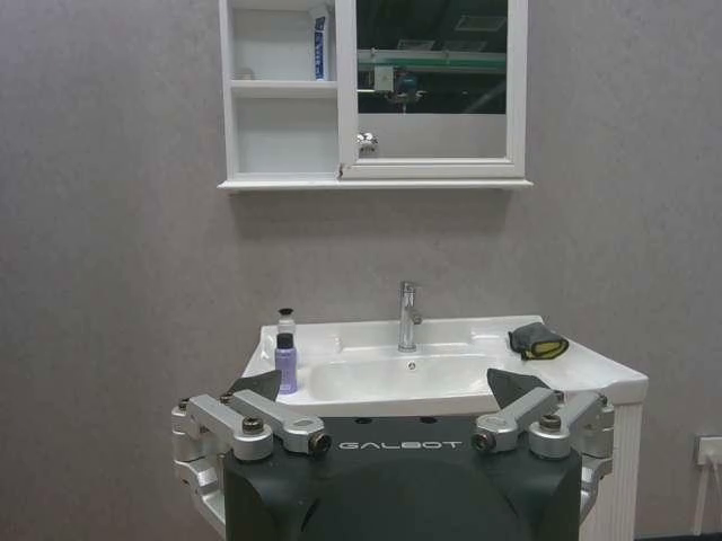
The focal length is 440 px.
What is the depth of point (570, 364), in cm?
102.8
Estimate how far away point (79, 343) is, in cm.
118.4
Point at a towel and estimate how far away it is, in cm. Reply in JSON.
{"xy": [538, 342], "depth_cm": 110.8}
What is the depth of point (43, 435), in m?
1.20
